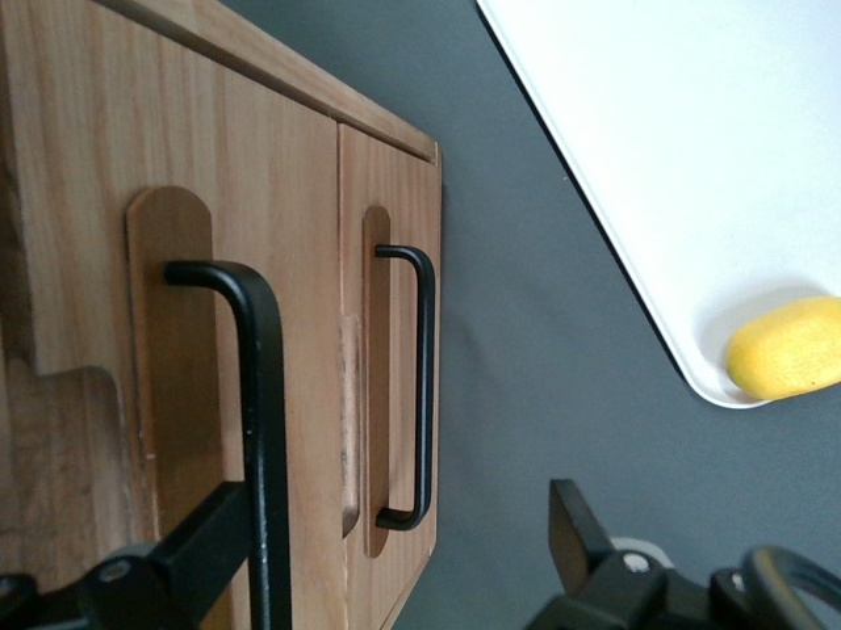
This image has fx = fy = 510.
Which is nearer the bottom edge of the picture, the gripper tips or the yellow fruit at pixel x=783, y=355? The gripper tips are nearer the bottom of the picture than the yellow fruit at pixel x=783, y=355.
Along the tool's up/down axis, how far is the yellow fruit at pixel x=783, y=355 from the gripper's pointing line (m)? Moving 0.011 metres up aligns it.
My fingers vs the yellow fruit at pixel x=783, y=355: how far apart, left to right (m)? 0.221 metres right, approximately.
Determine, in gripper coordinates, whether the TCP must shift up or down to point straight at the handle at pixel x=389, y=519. The gripper should go down.
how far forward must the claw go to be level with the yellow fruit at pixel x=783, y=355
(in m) Around 0.147 metres to go.
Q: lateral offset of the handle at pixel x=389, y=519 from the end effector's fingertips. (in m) Approximately 0.013 metres left.
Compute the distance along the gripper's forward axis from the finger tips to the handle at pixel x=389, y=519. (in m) Roughly 0.139 metres ahead of the tips.
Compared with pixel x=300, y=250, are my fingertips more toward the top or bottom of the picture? The fingertips are nearer the bottom of the picture than pixel x=300, y=250.
